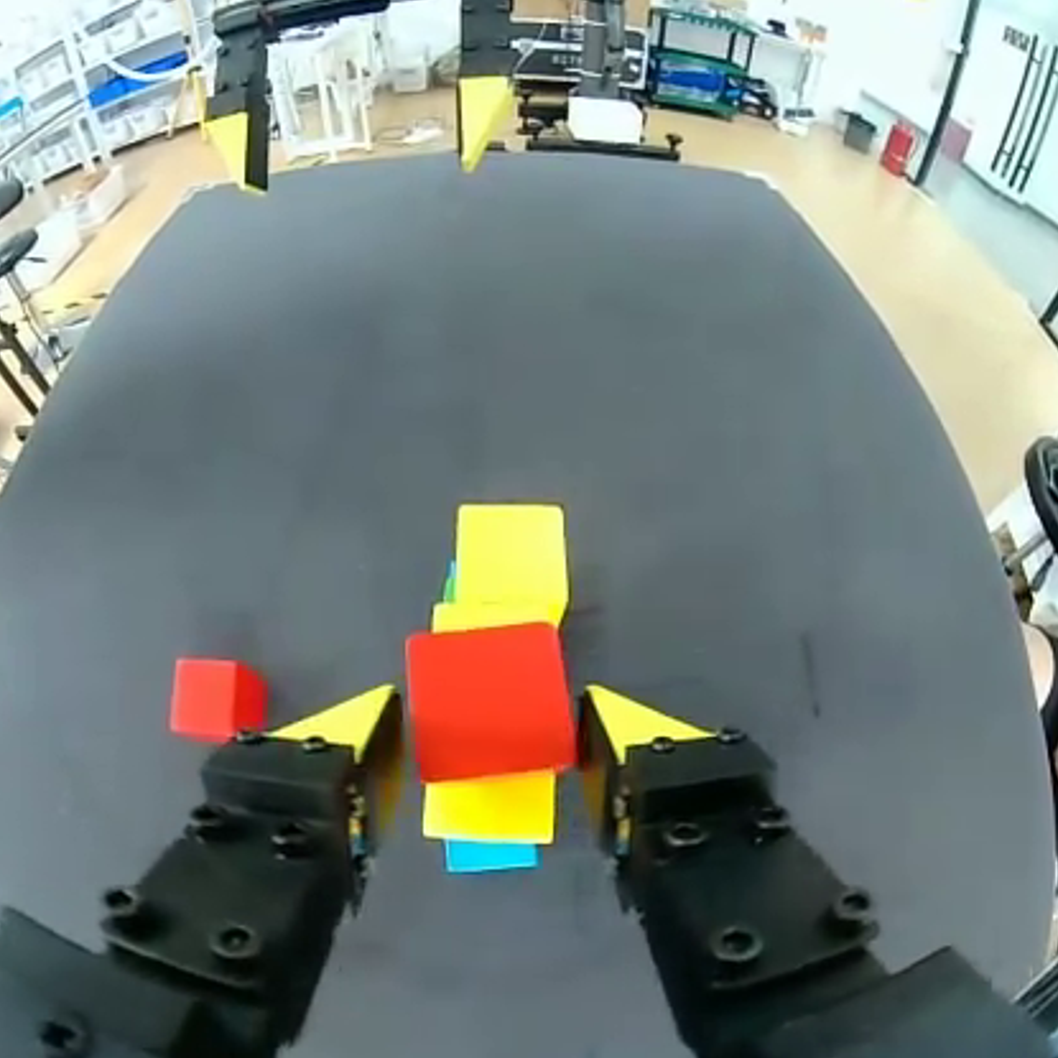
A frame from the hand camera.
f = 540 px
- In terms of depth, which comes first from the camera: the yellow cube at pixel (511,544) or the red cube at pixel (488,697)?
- Closer: the red cube
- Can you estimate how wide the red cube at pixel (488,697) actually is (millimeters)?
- Roughly 32 mm.
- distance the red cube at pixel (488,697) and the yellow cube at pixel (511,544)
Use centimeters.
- 6.3 cm
